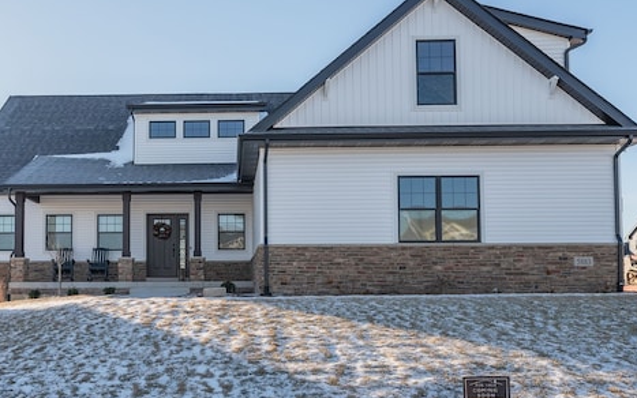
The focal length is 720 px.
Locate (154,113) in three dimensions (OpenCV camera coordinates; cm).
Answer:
(-552, -288, 2427)

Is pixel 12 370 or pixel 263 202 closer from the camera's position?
pixel 12 370

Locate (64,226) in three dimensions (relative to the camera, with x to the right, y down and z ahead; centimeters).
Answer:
(-833, 92, 2352)

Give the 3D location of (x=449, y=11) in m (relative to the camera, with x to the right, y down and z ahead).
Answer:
(3.01, -4.31, 16.77)

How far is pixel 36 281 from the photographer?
903 inches

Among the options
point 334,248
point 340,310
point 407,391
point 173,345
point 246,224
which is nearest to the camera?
point 407,391

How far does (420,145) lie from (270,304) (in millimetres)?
5271

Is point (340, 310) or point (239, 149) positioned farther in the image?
point (239, 149)

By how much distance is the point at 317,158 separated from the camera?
53.6 ft

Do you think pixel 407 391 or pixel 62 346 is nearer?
pixel 407 391

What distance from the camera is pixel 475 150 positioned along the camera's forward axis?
16501 millimetres

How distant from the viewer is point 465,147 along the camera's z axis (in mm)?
16510

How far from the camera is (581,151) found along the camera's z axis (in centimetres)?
1655

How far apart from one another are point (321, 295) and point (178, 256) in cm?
891

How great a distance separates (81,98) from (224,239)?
33.2 ft

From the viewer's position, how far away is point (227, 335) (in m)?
11.3

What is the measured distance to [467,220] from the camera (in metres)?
16.4

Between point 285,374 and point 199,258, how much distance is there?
12933 millimetres

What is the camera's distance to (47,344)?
11.4 meters

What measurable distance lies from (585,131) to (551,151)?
0.88m

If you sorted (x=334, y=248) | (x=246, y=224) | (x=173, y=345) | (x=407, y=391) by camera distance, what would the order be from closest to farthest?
(x=407, y=391) → (x=173, y=345) → (x=334, y=248) → (x=246, y=224)

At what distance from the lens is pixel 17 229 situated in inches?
870

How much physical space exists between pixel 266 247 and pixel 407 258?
3.13 metres
